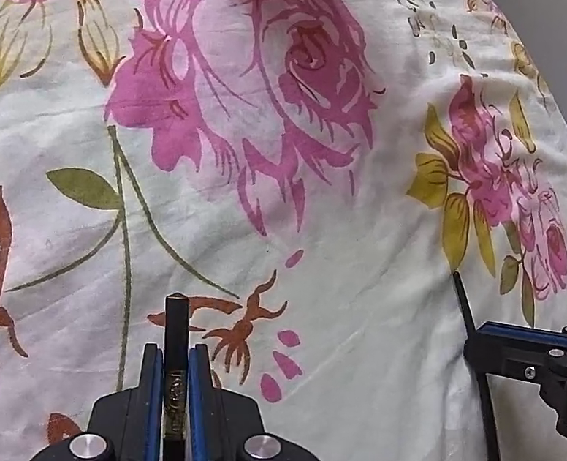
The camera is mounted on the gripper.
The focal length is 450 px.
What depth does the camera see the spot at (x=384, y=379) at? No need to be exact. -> 17 centimetres
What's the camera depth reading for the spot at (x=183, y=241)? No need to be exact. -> 15 centimetres
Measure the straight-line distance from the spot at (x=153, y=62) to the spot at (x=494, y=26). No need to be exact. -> 30 centimetres
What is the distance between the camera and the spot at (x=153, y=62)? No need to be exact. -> 17 centimetres
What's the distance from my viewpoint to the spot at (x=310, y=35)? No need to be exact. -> 21 centimetres
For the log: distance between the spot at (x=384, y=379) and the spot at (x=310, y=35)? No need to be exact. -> 16 centimetres
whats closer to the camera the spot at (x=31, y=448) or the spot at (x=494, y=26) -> the spot at (x=31, y=448)
